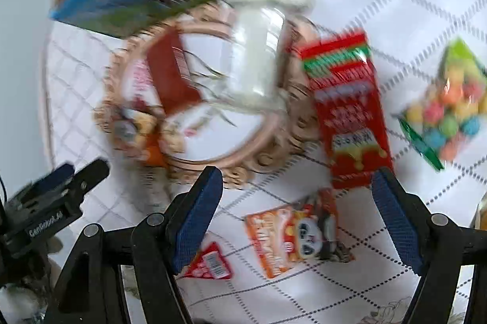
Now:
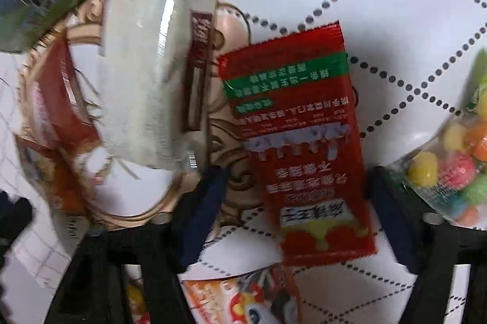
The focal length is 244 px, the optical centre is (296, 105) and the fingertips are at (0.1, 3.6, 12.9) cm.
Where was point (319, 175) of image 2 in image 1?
[356, 114]
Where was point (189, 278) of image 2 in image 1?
[249, 213]
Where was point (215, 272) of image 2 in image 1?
[274, 201]
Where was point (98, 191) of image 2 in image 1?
[186, 141]
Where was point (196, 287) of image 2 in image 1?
[256, 218]
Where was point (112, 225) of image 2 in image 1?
[191, 171]
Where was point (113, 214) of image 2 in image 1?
[193, 161]
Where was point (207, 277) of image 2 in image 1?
[266, 208]
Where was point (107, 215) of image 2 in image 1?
[186, 163]
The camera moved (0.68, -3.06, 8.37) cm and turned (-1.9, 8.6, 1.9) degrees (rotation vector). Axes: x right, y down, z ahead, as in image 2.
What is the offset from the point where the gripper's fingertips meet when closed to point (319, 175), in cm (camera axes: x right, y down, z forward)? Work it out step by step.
Same point in image 1: (356, 114)
Lens distortion: small
With the camera's turn undone = (356, 114) rotated by (1.9, -8.6, -1.9) degrees = (318, 104)
Parallax in y = 104 - 175 = -71 px
Pixels from centre = 104 - 105 = -1 px
Depth = (focal length × move down - pixels from centre × move ahead) / parallax = (244 × (-3.06) - (-1) × 8.37) / (-71) = (-746.64 - (-8.37)) / (-71) = -738.27 / (-71) = 10.4 cm
Right of the camera = (x - centre x) × depth / focal length = (319 - 296) × 10.4 / 244 = 1.0 cm
Down from the camera = (y - centre y) × depth / focal length = (175 - 105) × 10.4 / 244 = 3.0 cm
Offset = (right, down, depth) - fingertips = (1.0, 3.0, 10.4) - (0.1, 3.6, 12.9) = (0.9, -0.6, -2.5) cm
Between the fingers? maybe
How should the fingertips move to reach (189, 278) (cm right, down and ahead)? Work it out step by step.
Same point in image 1: (249, 213)
Lens distortion: too large to triangulate
Estimated depth ≈ 14.1 cm
Right of the camera ≈ -8.4 cm
Down from the camera ≈ 13.6 cm
Offset = (right, down, depth) - fingertips = (-8.4, 13.6, 14.1) - (0.1, 3.6, 12.9) = (-8.5, 10.0, 1.2) cm
Between the fingers? no
